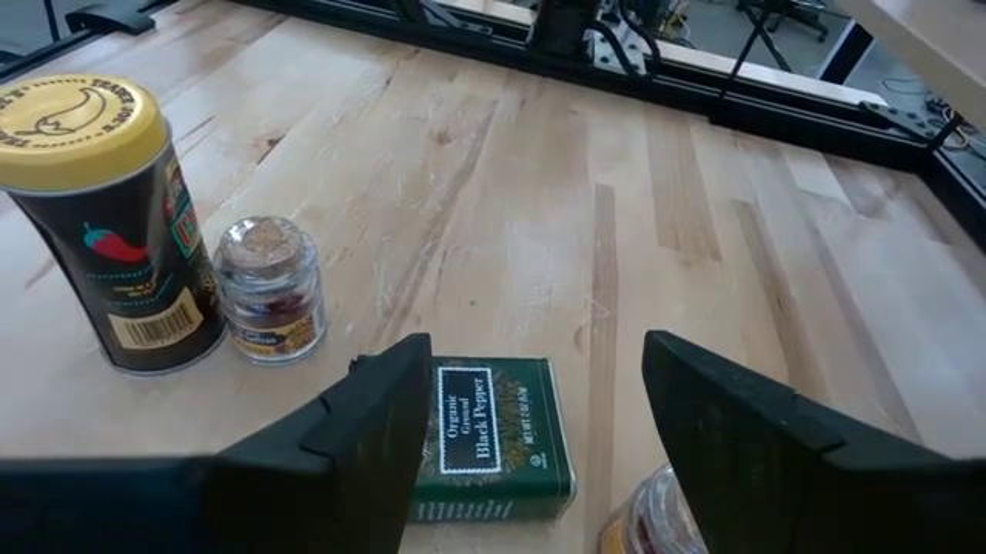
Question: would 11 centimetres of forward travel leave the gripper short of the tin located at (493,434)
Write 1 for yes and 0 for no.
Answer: 0

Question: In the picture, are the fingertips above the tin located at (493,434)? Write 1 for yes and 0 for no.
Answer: 1

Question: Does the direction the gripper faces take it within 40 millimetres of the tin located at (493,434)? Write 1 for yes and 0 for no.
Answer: 0

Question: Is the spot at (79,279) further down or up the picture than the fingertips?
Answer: up

